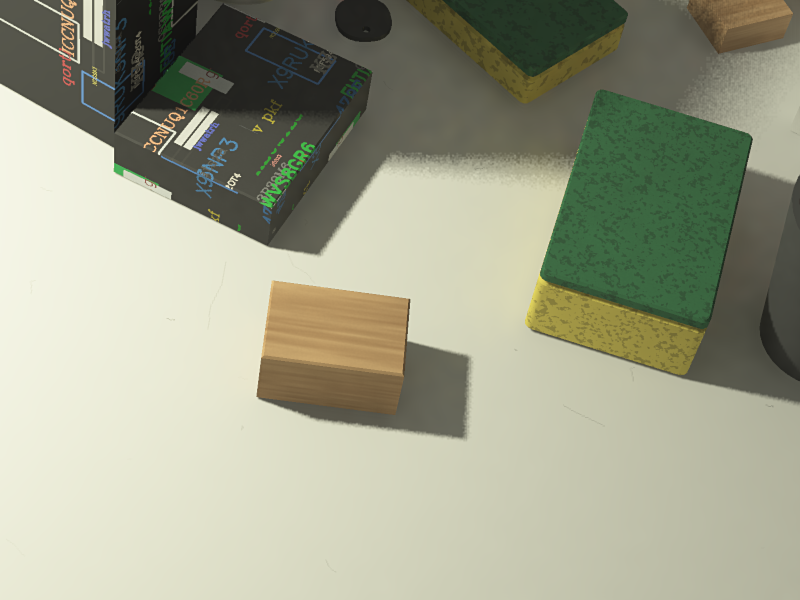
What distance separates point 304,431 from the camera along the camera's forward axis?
74.9 cm

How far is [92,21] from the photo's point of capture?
0.768 m

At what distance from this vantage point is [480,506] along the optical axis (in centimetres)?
73.9

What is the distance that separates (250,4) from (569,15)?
0.149 metres

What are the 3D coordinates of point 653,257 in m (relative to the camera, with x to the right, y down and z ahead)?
(0.104, -0.017, 0.773)

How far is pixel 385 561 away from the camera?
71.9 cm

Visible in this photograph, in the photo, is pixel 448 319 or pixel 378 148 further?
pixel 378 148

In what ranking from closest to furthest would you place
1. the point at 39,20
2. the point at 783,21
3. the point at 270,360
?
the point at 270,360 < the point at 39,20 < the point at 783,21

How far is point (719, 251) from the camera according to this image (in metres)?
0.780

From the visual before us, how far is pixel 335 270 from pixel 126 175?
10.0 cm

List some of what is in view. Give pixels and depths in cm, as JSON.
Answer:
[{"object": "key", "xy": [363, 20], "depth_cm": 88.5}, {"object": "block", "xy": [334, 348], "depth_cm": 73.9}]

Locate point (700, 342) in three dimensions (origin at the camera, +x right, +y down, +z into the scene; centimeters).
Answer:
(12.3, 1.7, 77.1)

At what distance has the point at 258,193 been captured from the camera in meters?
0.784

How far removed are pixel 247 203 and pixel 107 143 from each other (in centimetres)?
7.9

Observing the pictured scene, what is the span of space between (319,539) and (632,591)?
0.122 m

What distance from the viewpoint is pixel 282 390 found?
750 mm

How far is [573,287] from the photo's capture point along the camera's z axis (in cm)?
76.3

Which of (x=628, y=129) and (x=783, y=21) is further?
(x=783, y=21)
